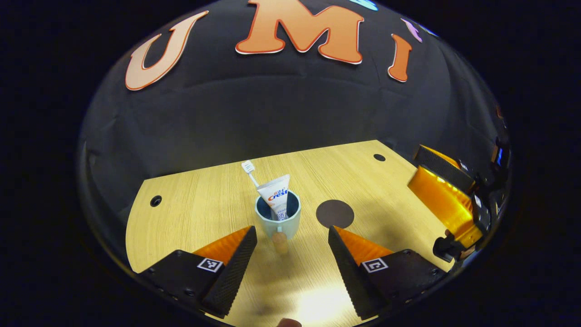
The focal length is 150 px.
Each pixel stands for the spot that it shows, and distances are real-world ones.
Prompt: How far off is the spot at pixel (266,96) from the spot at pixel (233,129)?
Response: Around 0.149 metres.

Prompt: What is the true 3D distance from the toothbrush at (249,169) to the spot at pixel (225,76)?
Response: Around 0.277 metres.

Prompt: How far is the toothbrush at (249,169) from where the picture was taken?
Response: Around 0.227 metres.

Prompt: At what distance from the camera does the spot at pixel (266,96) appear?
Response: Around 0.354 metres.

